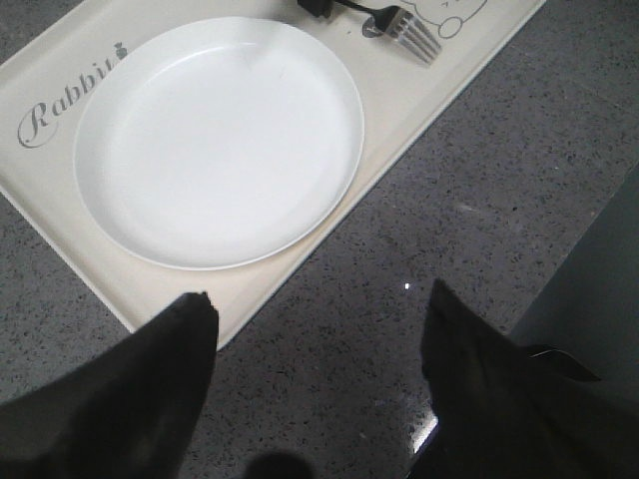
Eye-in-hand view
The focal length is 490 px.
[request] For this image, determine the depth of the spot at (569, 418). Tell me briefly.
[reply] I'd say 6.9 cm.
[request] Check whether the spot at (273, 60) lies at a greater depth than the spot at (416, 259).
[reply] Yep
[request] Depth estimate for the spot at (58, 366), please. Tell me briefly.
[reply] Its depth is about 28.0 cm.
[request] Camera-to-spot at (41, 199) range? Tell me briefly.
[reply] Roughly 32.1 cm.
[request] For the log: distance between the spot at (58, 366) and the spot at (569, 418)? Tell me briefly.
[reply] About 28.5 cm.
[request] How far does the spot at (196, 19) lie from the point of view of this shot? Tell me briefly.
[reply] 37.5 cm.
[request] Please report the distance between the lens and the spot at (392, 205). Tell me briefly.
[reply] Approximately 30.1 cm.
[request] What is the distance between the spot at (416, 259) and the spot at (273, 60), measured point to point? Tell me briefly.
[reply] The distance is about 17.3 cm.
